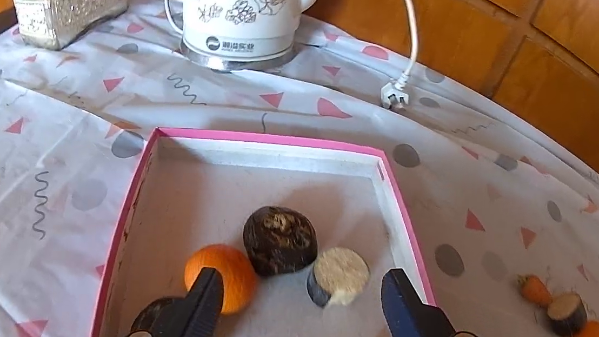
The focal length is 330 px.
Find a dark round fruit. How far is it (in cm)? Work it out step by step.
Location: (278, 235)
Opposite edges: (244, 246), (314, 232)
Apparent size = √((314 - 244)² + (246 - 232)²) = 71 px
Physical size ≈ 4.4 cm
Depth = focal length · physical size / apparent size = 330 · 4.4 / 71 = 20.5 cm
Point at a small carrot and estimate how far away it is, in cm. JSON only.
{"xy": [533, 289], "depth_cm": 22.6}
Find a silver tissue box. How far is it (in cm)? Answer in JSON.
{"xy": [61, 3], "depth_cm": 31.4}
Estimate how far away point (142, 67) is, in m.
0.34
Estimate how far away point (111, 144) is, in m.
0.25
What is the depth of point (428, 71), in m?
0.42
